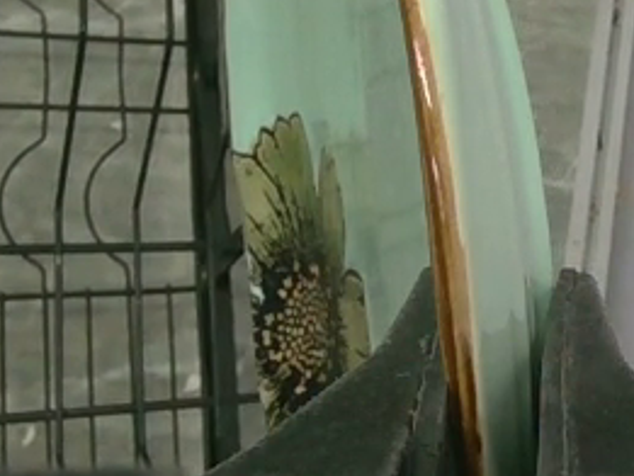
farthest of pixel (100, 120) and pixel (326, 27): Pixel (100, 120)
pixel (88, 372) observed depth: 20.9 inches
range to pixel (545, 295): 4.7 inches
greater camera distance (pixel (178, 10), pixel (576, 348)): Pixel (178, 10)
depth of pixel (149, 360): 21.3 inches
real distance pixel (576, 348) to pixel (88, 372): 17.5 inches
